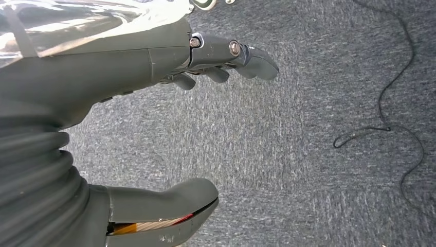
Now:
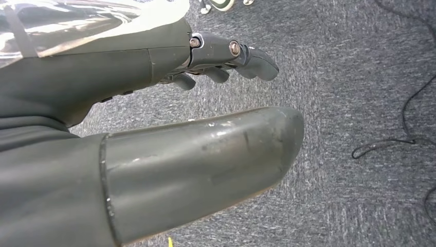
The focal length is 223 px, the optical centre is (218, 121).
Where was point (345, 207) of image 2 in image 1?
[329, 194]
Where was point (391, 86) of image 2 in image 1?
[368, 77]
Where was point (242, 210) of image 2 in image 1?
[232, 203]
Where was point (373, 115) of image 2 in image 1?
[352, 105]
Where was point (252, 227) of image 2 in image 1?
[242, 220]
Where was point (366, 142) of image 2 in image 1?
[346, 132]
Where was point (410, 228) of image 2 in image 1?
[388, 209]
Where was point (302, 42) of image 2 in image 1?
[283, 38]
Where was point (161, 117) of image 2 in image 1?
[149, 117]
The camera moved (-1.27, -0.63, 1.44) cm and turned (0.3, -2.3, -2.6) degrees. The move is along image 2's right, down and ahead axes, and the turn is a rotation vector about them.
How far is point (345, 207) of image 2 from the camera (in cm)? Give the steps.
Match in image 1: (329, 194)
Lens distortion: small
With the camera's turn undone = (329, 194) rotated by (-0.3, 2.3, 2.6) degrees = (337, 202)
Shift in x = 337 - 345 = -8 px, too small to triangulate
Depth by eye: about 53.6 cm
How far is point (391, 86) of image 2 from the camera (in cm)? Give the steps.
Match in image 1: (368, 77)
Lens distortion: small
With the camera's turn undone = (368, 77) rotated by (-0.3, 2.3, 2.6) degrees = (383, 84)
Shift in x = 383 - 391 = -8 px, too small to triangulate
Depth by eye: about 58.4 cm
